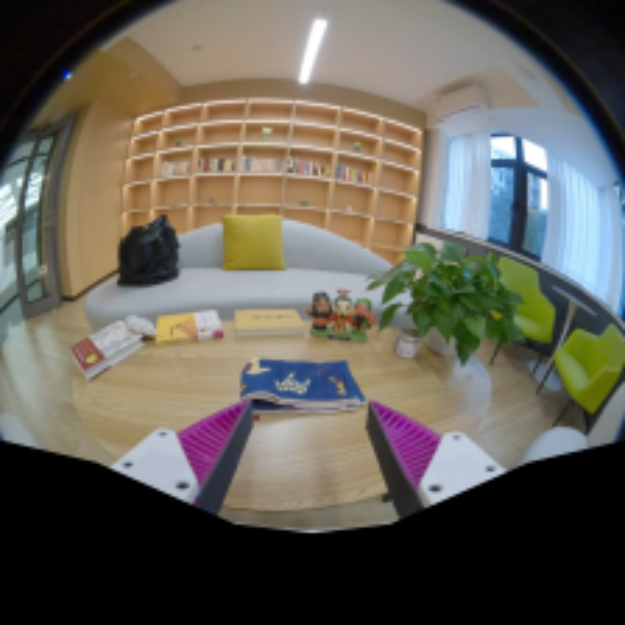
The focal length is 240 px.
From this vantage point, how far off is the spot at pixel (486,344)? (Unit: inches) roughly 76.1 in
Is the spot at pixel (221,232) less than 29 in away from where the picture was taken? no
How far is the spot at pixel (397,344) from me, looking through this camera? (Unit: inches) roughly 26.3 in
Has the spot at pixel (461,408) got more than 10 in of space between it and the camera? yes
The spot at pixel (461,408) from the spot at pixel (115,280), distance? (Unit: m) roughly 1.721 m
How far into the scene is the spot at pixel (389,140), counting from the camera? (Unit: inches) roughly 94.8 in
